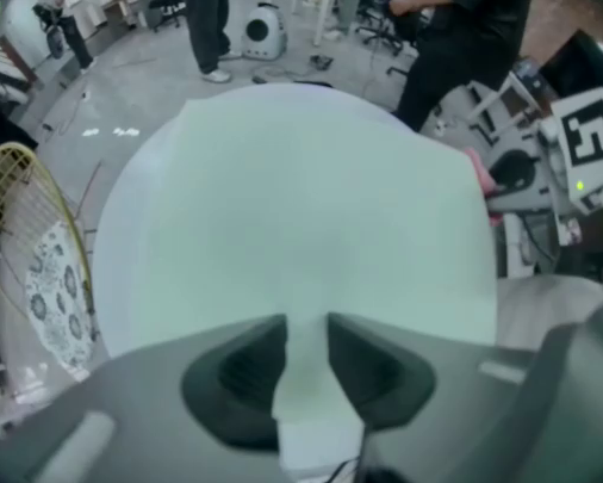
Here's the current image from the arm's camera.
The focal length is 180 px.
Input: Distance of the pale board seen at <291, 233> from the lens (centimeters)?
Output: I'd estimate 12.1 cm.
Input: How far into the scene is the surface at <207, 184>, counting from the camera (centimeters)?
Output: Its depth is about 11.5 cm.
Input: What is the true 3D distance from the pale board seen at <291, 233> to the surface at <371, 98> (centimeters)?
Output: ~158.4 cm
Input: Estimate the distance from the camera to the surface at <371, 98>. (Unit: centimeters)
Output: Approximately 110.8 cm.
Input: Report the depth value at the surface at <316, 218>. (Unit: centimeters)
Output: Roughly 12.6 cm from the viewpoint.
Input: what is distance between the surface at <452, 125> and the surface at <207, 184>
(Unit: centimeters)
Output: Close to 209.3 cm.
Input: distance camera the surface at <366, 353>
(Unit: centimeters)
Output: 6.1 cm.
